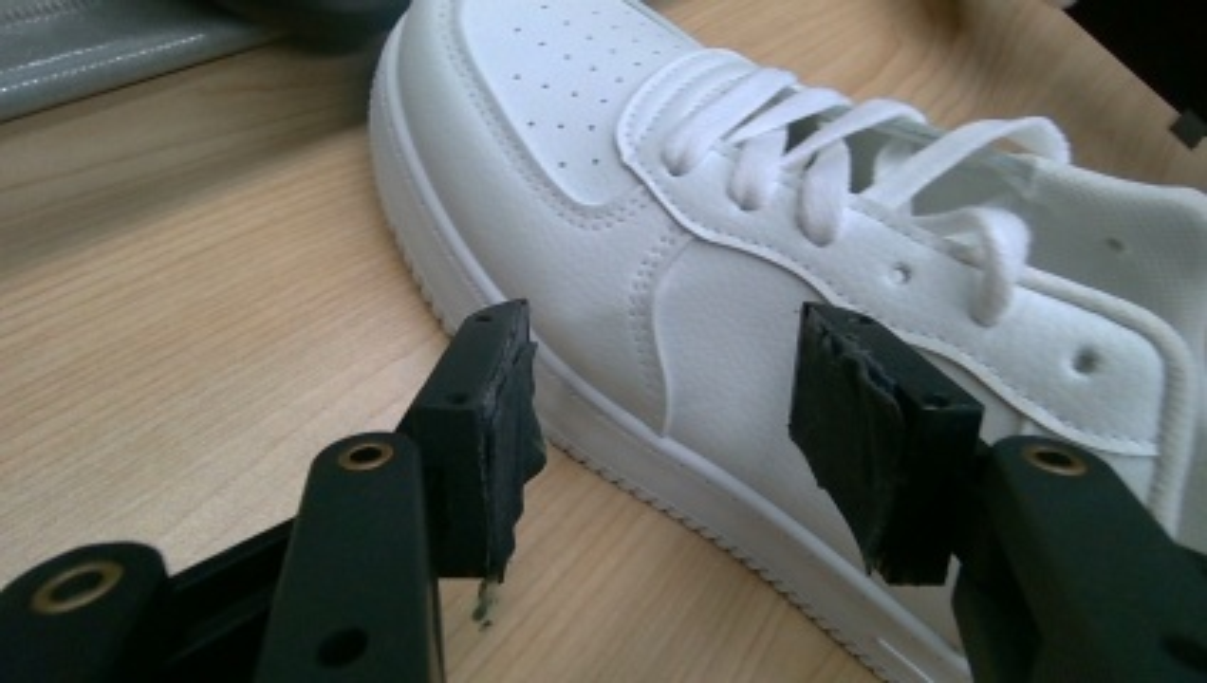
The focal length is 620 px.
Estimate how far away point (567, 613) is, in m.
0.148
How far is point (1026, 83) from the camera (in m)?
0.366
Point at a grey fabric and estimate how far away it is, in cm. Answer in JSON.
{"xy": [81, 46], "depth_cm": 16.2}
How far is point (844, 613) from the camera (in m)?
0.147
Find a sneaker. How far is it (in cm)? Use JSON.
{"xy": [627, 180], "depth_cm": 13.3}
